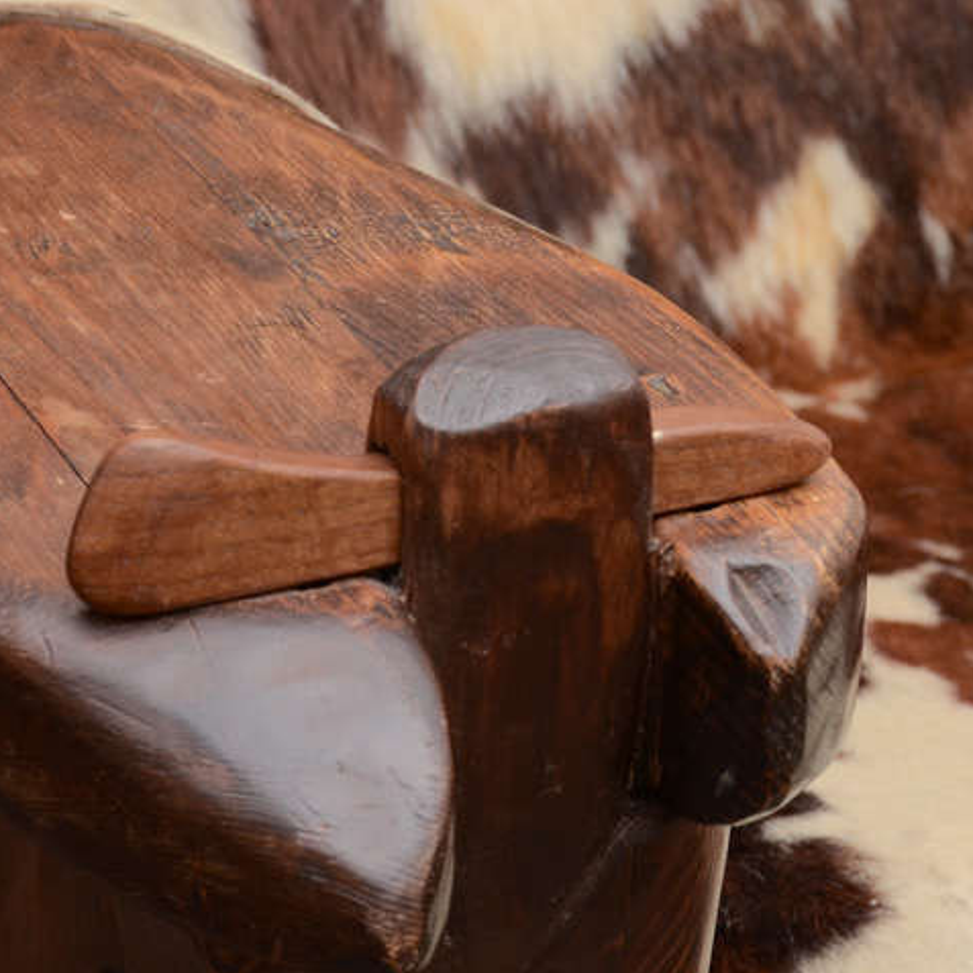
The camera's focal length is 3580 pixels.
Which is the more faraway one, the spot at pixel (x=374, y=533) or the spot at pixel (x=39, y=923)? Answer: The spot at pixel (x=39, y=923)
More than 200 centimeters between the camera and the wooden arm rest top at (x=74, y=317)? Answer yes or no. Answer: No
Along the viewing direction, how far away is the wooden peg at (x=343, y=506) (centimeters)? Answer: Roughly 85.6 centimeters
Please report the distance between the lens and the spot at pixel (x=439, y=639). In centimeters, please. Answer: Roughly 85.8 centimeters
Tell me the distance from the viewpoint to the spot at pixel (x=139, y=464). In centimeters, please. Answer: Roughly 83.1 centimeters
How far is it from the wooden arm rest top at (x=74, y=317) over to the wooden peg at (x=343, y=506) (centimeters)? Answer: Roughly 11.7 centimeters
